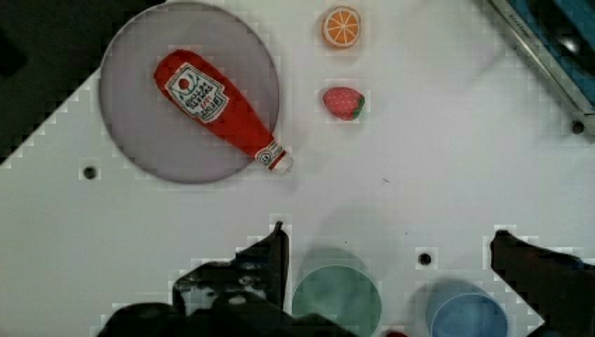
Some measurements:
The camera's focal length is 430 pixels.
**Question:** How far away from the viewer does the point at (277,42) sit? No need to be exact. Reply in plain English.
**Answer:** Around 60 cm.

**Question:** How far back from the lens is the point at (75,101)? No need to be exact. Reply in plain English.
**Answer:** Roughly 60 cm.

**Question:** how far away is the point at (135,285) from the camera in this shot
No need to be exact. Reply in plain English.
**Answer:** Approximately 58 cm.

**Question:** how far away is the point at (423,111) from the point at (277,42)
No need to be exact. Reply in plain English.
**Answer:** Just about 23 cm.

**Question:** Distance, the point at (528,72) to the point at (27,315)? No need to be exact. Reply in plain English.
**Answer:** Close to 76 cm.

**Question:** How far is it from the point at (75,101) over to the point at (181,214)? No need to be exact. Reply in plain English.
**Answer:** My estimate is 21 cm.

